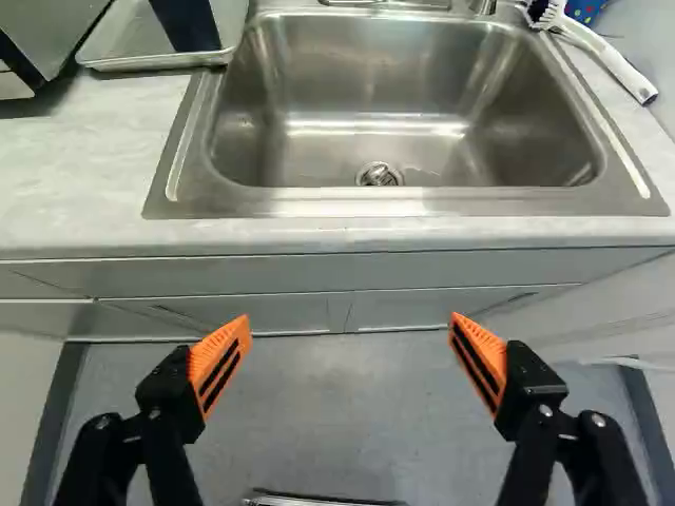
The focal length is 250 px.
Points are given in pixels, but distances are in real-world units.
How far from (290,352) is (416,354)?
533 millimetres

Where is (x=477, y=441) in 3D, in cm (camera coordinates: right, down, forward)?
(49.9, 68.6, 96.9)

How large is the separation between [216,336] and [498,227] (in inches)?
11.94

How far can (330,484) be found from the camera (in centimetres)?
88.8

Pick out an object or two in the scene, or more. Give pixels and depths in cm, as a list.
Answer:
- light tray (158, 64): 36.0 cm
- steel basin (411, 116): 63.1 cm
- white-handled brush (605, 57): 42.3 cm
- dark blue cup (189, 22): 34.1 cm

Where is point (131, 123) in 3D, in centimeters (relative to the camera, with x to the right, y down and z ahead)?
(-29.0, -18.8, 32.8)

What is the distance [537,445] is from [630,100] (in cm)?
61.3

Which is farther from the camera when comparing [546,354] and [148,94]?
[546,354]

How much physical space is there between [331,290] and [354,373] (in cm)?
70.1

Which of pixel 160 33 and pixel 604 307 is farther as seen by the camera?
pixel 604 307

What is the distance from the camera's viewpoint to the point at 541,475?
82mm

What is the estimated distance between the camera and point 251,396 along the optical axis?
97.4cm

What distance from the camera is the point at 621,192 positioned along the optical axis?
1.053 ft

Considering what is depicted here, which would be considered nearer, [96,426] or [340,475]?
[96,426]

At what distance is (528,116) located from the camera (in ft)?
1.55

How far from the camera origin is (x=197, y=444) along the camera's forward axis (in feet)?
2.95

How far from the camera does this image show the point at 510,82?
51.0cm

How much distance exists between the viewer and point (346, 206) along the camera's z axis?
292 mm
